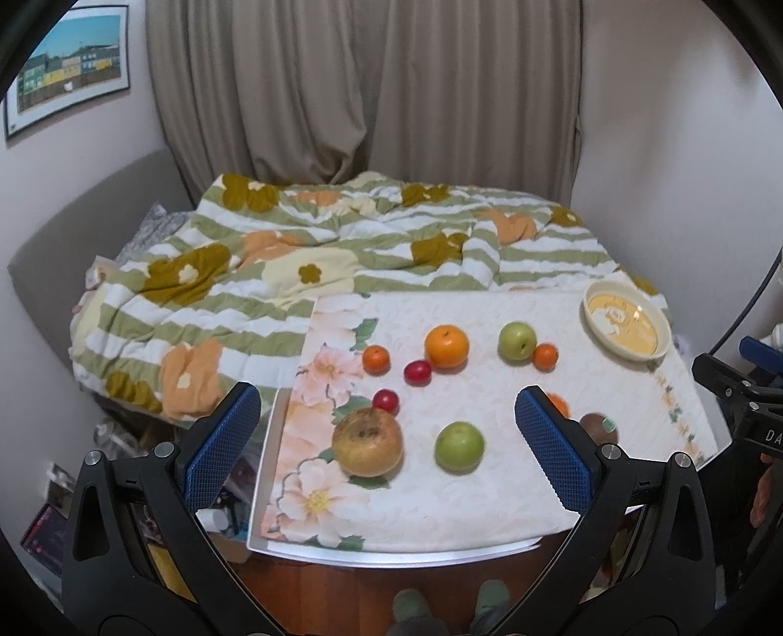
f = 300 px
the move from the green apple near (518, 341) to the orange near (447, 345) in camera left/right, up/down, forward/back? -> 0.098 metres left, 0.002 metres down, 0.002 metres back
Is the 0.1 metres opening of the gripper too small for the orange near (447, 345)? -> no
